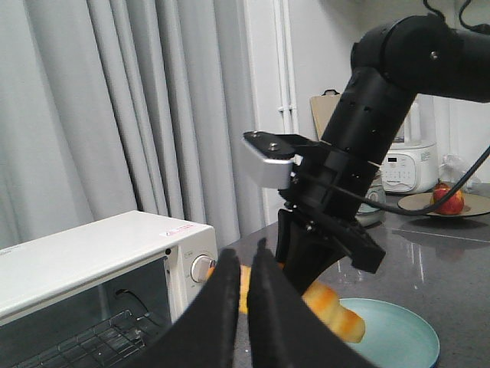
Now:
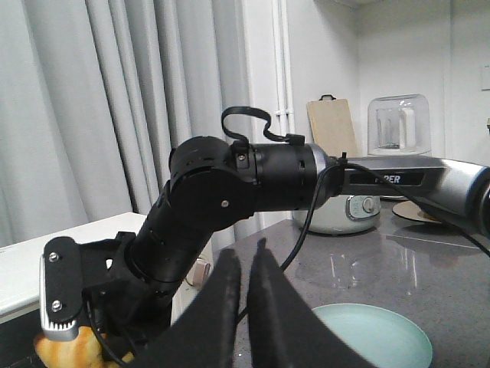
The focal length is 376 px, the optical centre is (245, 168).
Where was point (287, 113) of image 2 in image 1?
[290, 109]
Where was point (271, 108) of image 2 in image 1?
[274, 104]
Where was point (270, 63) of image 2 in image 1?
[273, 59]
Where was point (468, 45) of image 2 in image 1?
hidden
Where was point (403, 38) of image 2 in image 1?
hidden
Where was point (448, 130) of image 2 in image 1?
[453, 124]
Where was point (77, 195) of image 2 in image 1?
[82, 193]
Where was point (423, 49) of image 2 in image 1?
hidden
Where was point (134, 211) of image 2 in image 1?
[139, 209]
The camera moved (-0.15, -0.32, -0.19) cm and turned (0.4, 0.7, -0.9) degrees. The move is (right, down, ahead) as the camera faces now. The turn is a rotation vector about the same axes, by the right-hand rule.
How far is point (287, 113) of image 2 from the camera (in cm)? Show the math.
Match in image 1: (290, 109)
Lens distortion: small
Corrected for the turn = (290, 109) rotated by (-0.4, -0.7, 0.9) degrees = (286, 112)
Parallax in x = 286 - 287 = -1 px, too small to triangulate
Estimated depth: about 121.1 cm
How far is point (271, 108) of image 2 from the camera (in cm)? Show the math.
Match in image 1: (274, 104)
Lens distortion: small
Corrected for the turn = (274, 104) rotated by (-0.4, -0.7, 0.9) degrees = (270, 107)
Parallax in x = 270 - 271 = -1 px, too small to triangulate
Estimated depth: about 117.9 cm
